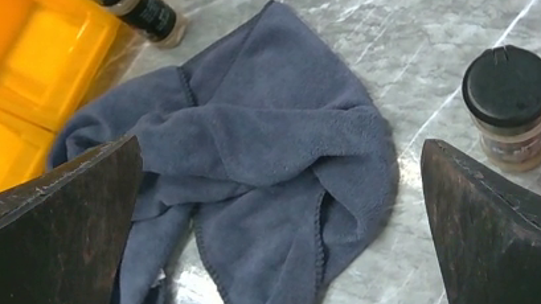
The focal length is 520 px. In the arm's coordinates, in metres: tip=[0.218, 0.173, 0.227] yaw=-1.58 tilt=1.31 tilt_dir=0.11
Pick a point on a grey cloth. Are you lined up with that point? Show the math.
Grey cloth: at (266, 144)
Spot straight below the gripper: (432, 240)
Offset right in the picture ~ -0.105 m
Offset up in the picture ~ 0.067 m
Picture right, in the arm's axes = (cos(yaw), sin(yaw)) = (cos(-1.58), sin(-1.58)) = (-0.009, -1.000)
Picture up, in the arm's axes = (-sin(yaw), cos(yaw)) = (1.000, -0.009)
Move = offset right * picture right + offset up * picture up = -0.105 * (-0.009, -1.000) + 0.067 * (1.000, -0.009) = (0.068, 0.104) m
New position = tip + move = (0.218, 0.173) + (0.068, 0.104) = (0.286, 0.277) m
Length of the move = sqrt(0.068**2 + 0.104**2) = 0.124 m
Lined up (within 0.02 m)? 0.124 >= 0.02, so no
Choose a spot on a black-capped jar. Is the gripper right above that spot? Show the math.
Black-capped jar: at (507, 85)
Spot straight below the gripper: (432, 240)
Offset right in the picture ~ 0.061 m
Offset up in the picture ~ 0.057 m
Picture right, in the arm's axes = (cos(yaw), sin(yaw)) = (cos(-1.58), sin(-1.58)) = (-0.009, -1.000)
Picture up, in the arm's axes = (-sin(yaw), cos(yaw)) = (1.000, -0.009)
Move = offset right * picture right + offset up * picture up = 0.061 * (-0.009, -1.000) + 0.057 * (1.000, -0.009) = (0.056, -0.062) m
New position = tip + move = (0.218, 0.173) + (0.056, -0.062) = (0.274, 0.111) m
Length of the move = sqrt(0.056**2 + (-0.062)**2) = 0.084 m
Lined up (within 0.02 m)? 0.084 >= 0.02, so no
